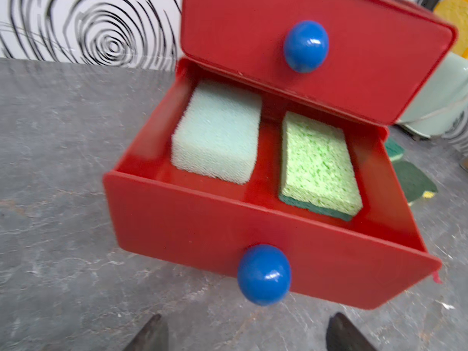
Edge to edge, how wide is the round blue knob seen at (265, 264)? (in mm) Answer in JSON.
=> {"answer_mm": 28}
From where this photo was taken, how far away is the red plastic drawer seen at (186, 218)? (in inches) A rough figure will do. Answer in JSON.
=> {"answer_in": 5}
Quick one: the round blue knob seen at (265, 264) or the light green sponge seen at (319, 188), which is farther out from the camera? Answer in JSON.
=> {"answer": "light green sponge"}
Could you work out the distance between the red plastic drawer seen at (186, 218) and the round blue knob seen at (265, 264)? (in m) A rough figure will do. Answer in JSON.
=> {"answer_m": 0.05}
